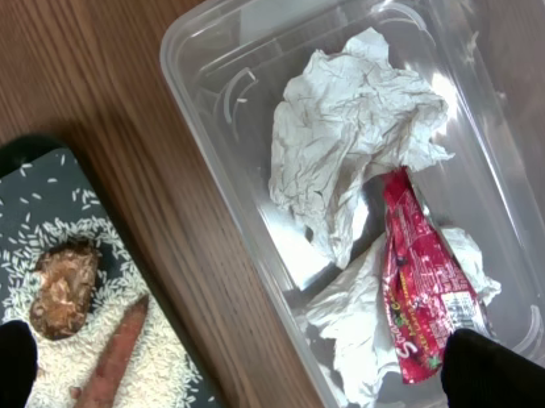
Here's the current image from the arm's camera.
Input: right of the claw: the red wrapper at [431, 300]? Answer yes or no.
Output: Yes.
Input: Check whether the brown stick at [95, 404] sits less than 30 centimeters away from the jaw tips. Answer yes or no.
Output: Yes.
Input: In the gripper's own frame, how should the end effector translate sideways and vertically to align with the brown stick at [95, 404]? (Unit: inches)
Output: To center the brown stick at [95, 404] on the tool axis, the gripper moves 3.8 inches to the left and 7.1 inches down.
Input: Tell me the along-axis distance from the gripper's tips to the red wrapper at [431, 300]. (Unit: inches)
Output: About 5.7 inches along the axis.
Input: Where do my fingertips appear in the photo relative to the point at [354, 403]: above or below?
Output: In the photo, the fingertips are above the point at [354, 403].
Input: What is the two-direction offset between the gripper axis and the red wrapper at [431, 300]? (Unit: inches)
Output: Shift 4.8 inches to the right and 4.3 inches down.
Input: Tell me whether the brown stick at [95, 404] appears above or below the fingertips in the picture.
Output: The brown stick at [95, 404] appears below the fingertips in the picture.
